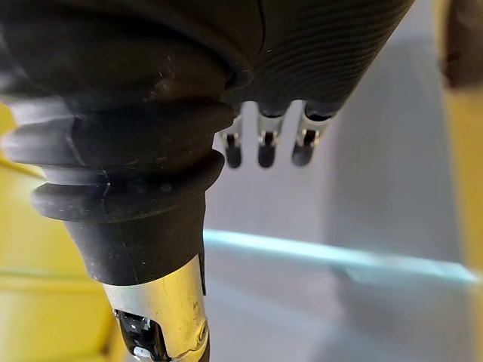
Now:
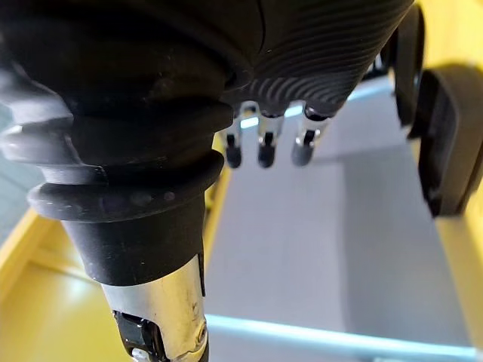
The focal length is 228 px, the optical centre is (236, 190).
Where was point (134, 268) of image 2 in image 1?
on the gripper
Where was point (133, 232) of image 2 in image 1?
on the gripper
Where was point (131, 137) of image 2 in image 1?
on the gripper
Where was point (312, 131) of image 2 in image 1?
on the gripper
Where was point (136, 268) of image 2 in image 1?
on the gripper
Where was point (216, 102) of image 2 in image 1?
on the gripper
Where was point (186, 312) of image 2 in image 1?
on the gripper
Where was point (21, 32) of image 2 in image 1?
on the gripper
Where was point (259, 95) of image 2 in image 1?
on the gripper
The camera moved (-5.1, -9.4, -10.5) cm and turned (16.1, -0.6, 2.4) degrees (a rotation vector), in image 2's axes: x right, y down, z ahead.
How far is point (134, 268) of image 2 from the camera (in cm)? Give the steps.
Match in image 1: it moves with the camera, so can't triangulate
Depth ≈ 6.8 cm
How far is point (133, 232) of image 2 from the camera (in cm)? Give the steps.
Match in image 1: it moves with the camera, so can't triangulate
Depth ≈ 6.2 cm
